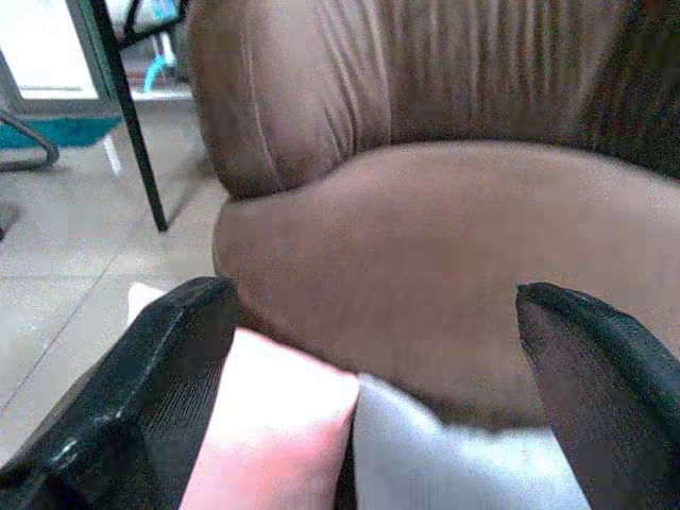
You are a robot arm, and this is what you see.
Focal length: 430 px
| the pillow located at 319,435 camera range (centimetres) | 35.3 |
